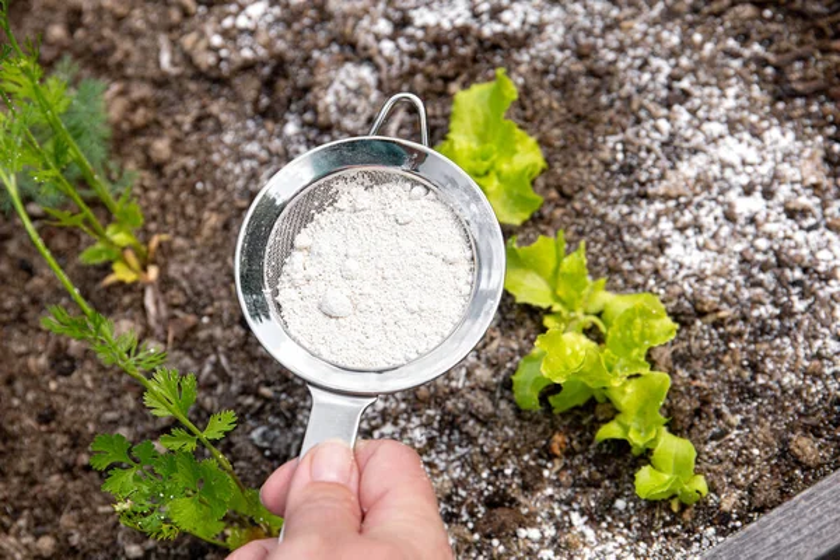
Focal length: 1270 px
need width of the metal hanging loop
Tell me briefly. About 1.7 cm.
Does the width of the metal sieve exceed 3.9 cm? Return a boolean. True
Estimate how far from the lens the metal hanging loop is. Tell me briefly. 43.6 cm.
